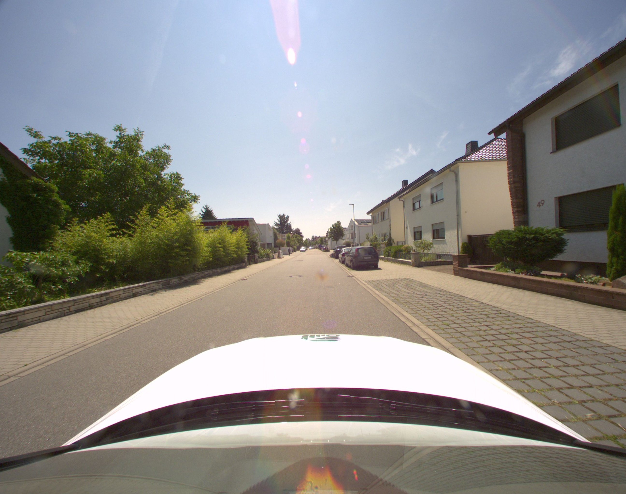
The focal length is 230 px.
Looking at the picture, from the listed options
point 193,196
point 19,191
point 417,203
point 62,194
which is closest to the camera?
point 19,191

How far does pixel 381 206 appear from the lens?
99.7 feet

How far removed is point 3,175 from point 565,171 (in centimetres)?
2005

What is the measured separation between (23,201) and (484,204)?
22.3 m

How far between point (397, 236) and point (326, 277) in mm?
19098

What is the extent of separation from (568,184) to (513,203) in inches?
76.2

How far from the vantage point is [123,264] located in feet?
32.5

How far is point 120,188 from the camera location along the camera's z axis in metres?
14.9

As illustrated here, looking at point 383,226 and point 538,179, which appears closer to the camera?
point 538,179

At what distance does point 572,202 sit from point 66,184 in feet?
77.3

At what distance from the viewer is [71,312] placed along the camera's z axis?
6.13 m

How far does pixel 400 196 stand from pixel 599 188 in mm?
21559

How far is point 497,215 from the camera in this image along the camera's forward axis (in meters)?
14.6

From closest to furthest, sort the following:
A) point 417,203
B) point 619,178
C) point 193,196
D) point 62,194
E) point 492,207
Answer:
point 619,178, point 62,194, point 492,207, point 193,196, point 417,203

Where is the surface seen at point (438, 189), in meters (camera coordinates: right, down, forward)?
(9.13, -4.18, 17.69)

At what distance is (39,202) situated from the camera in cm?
916

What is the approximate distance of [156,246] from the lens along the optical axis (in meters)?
10.9

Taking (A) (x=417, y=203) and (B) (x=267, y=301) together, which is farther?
(A) (x=417, y=203)

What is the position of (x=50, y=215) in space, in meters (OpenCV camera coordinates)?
(-10.72, -1.18, 9.39)

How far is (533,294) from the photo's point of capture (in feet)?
20.8

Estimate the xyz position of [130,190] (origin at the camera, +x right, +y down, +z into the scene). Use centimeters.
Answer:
(-1358, -397, 1706)

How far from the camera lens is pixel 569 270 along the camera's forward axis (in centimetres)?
839
